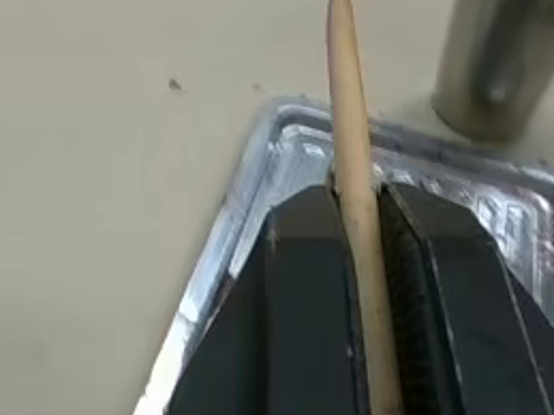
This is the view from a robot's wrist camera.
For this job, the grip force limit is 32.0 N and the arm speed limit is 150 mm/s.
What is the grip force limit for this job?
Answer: 32.0 N
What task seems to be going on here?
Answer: The gripper seems to be holding a thin wooden stick over a shiny tray, perhaps to pick it up or put it down.
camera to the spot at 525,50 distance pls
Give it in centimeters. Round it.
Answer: 35 centimetres
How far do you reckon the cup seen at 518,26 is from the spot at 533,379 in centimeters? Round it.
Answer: 30 centimetres
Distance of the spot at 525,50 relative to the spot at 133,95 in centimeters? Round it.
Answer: 17 centimetres
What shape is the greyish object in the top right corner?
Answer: Roughly cylindrical
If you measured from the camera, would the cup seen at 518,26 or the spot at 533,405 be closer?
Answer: the spot at 533,405
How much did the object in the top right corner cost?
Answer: Can't tell from the photo.
